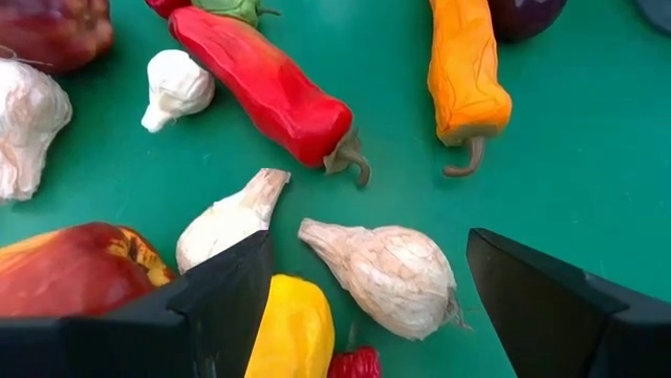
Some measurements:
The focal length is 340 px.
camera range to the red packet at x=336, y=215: No red packet in view
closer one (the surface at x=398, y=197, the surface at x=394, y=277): The surface at x=394, y=277
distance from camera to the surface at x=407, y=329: 0.129 meters
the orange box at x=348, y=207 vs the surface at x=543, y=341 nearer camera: No orange box visible
